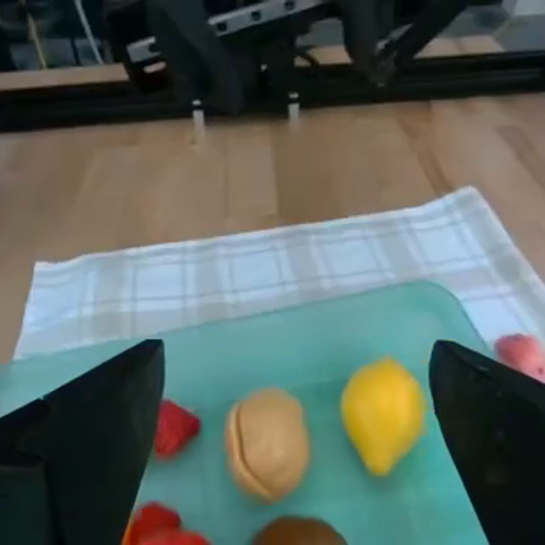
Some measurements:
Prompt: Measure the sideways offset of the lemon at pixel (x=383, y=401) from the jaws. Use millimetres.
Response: That's 54 millimetres to the right.

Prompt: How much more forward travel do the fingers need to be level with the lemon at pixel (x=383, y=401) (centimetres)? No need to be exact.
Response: Close to 12 centimetres.

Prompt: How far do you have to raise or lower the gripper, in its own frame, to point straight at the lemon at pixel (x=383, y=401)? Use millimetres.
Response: It's 88 millimetres down.

